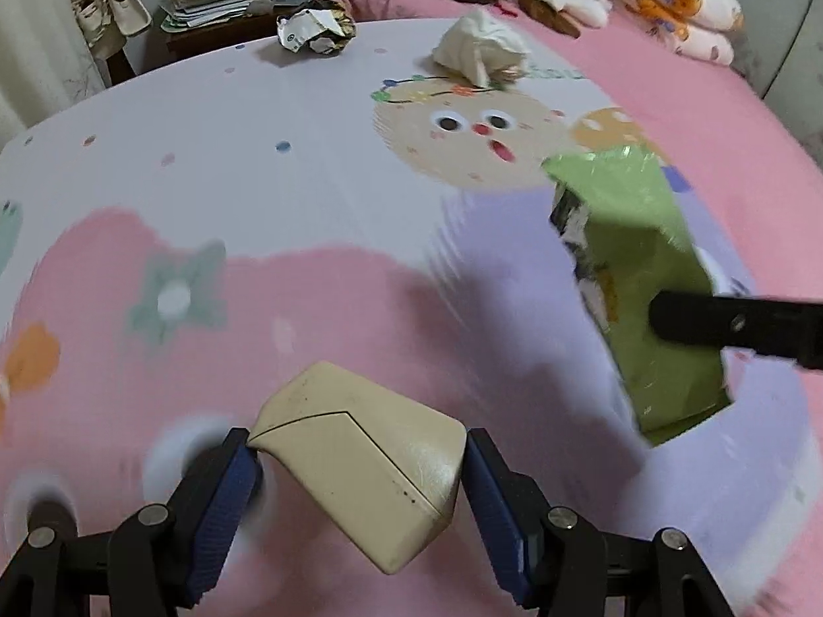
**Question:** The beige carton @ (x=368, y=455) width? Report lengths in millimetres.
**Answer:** Roughly 38 mm

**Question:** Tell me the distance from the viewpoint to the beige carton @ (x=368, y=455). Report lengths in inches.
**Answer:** Roughly 4.1 in

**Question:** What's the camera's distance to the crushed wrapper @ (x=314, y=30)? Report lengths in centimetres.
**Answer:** Roughly 28.9 cm

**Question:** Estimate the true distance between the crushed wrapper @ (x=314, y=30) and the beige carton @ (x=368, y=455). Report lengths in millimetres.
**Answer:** Roughly 358 mm

